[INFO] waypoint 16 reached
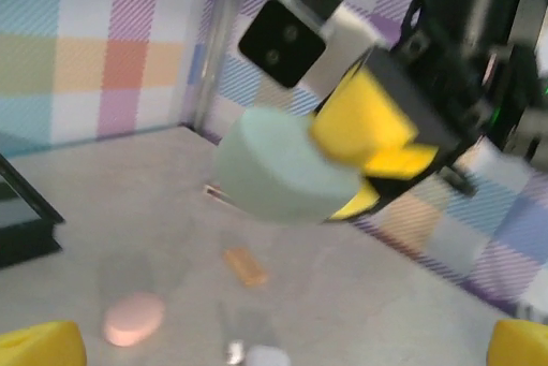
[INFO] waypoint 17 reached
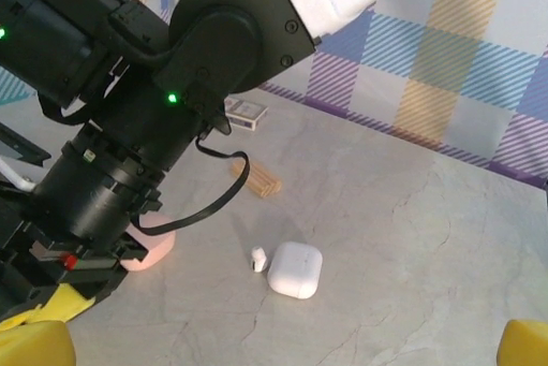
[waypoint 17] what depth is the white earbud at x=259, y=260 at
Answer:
Looking through the camera, the white earbud at x=259, y=260 is about 38.0 centimeters away.
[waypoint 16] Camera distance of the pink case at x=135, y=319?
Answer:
The pink case at x=135, y=319 is at a depth of 39.5 centimeters.
